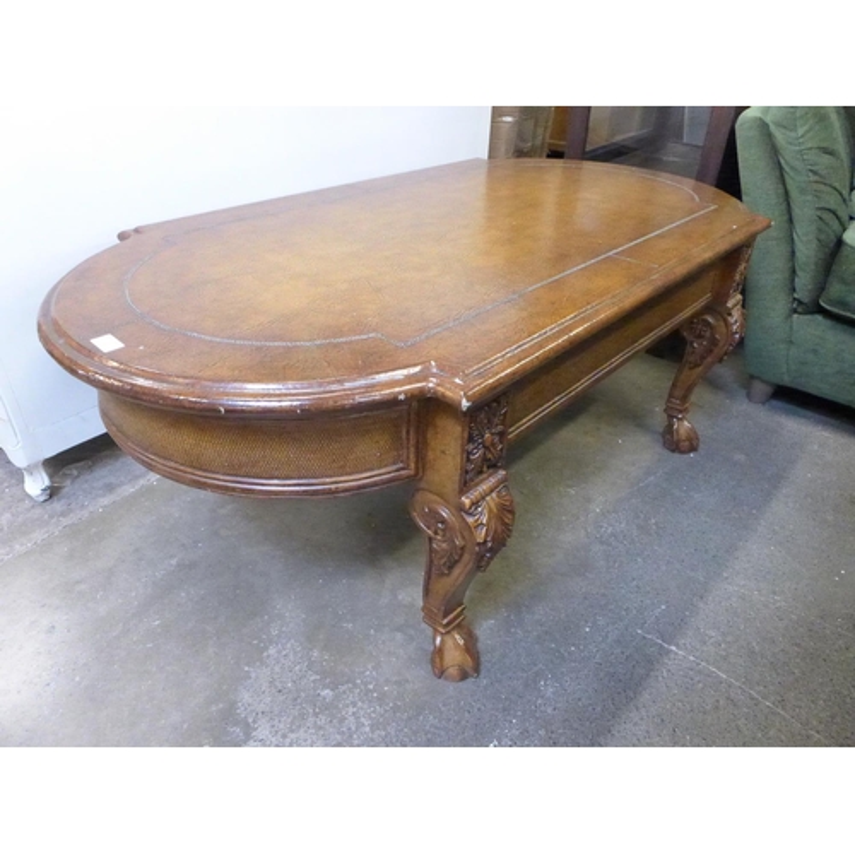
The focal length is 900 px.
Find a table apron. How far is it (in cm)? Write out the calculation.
Position in the image: (606, 351)
Endpoints: (508, 418), (720, 274)
Apparent size = √((720 - 508)² + (418 - 274)²) = 256 px
Physical size ≈ 39.3 cm
Distance = focal length × physical size / apparent size = 900 × 39.3 / 256 = 138.2 cm
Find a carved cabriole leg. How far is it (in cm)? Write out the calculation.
Position in the image: (459, 524)
Endpoints: (448, 678), (476, 411)
Apparent size = √((476 - 448)² + (678 - 411)²) = 268 px
Physical size ≈ 35.8 cm
Distance = focal length × physical size / apparent size = 900 × 35.8 / 268 = 120.2 cm
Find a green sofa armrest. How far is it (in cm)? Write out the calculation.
Position in the image: (766, 252)
Endpoints: (756, 108), (773, 382)
Apparent size = √((773 - 756)² + (382 - 108)²) = 275 px
Physical size ≈ 60.5 cm
Distance = focal length × physical size / apparent size = 900 × 60.5 / 275 = 198.0 cm
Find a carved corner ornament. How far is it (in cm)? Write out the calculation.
Position in the image: (486, 440)
Endpoints: (472, 483), (498, 399)
Apparent size = √((498 - 472)² + (483 - 399)²) = 88 px
Physical size ≈ 11.3 cm
Distance = focal length × physical size / apparent size = 900 × 11.3 / 88 = 115.6 cm
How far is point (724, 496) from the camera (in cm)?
182.9
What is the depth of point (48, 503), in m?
1.748
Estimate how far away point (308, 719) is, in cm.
134.8
